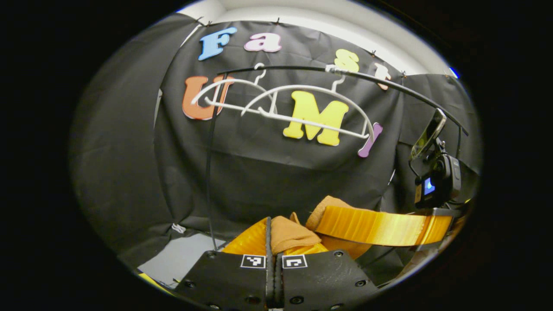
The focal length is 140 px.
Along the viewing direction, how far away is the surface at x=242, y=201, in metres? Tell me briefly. Close to 0.812 m.
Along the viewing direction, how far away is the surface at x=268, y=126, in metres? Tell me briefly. Close to 0.672 m.
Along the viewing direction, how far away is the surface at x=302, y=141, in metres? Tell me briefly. Close to 0.701 m.
